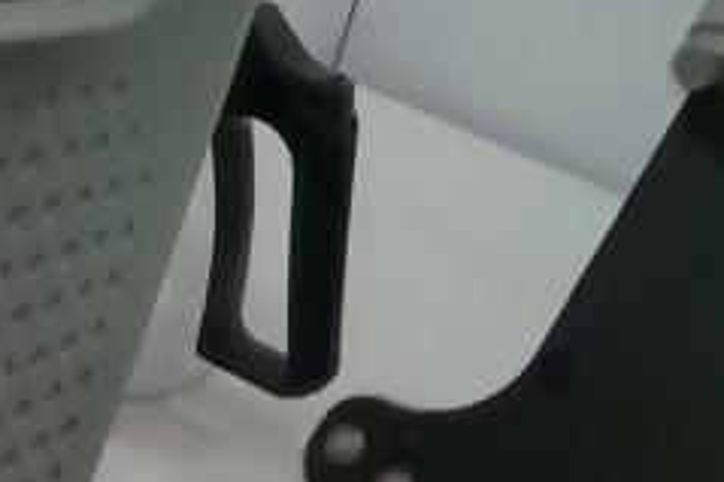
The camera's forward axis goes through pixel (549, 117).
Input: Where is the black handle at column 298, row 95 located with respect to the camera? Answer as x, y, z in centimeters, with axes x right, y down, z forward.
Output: (-6.8, -0.7, 49.9)
